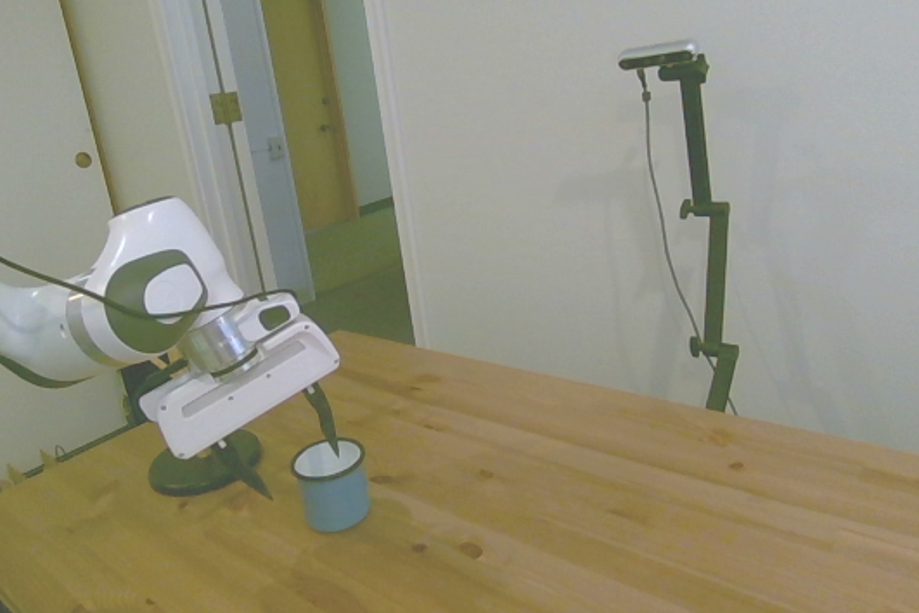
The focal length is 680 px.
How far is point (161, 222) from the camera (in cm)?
65.3
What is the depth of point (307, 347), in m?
0.748
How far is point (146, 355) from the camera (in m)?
0.601
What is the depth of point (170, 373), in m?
0.708
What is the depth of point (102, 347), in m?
0.588
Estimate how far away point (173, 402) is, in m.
0.701
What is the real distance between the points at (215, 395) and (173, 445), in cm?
6.4
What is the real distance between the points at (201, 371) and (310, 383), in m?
0.121
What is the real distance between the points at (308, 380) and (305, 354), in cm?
3.0
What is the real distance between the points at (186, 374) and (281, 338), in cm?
10.5
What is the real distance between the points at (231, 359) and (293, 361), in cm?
7.3
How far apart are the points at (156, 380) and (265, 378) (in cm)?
10.9
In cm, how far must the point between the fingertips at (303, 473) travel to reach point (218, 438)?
10.9
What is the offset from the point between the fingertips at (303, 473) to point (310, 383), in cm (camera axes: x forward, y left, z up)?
-2.0, -1.2, 10.7
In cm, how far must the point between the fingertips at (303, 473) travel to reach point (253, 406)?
11.0
